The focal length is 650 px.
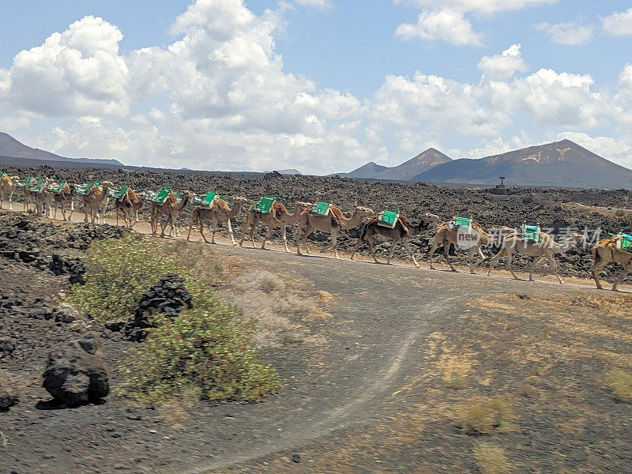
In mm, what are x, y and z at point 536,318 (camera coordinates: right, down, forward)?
(4543, 1682, 13438)

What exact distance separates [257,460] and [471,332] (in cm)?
652

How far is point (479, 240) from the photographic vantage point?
23875mm

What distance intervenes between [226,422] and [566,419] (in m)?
4.34

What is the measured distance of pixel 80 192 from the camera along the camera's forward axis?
3103 centimetres

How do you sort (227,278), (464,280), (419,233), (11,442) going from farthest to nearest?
1. (419,233)
2. (464,280)
3. (227,278)
4. (11,442)

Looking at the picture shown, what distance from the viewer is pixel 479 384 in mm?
9828

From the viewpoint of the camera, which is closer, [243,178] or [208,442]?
[208,442]

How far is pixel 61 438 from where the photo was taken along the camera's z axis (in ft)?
24.6

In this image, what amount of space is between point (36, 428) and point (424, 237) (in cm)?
2801

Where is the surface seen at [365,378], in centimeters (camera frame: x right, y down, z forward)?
(78, 224, 1034)

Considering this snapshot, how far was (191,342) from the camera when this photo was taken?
9.94m

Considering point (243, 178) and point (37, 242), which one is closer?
point (37, 242)

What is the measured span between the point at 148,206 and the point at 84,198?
1275 cm

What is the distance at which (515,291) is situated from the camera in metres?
16.9

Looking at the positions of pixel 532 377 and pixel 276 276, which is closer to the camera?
pixel 532 377

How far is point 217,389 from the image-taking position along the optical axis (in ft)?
31.2

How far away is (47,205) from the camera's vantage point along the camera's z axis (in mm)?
33281

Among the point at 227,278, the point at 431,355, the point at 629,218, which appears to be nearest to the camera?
the point at 431,355

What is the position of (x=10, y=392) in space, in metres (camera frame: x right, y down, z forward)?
(-3.98, 2.02, 8.52)

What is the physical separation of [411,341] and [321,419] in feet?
13.4

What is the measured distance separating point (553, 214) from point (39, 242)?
1387 inches

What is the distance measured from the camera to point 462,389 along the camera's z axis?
9625 millimetres
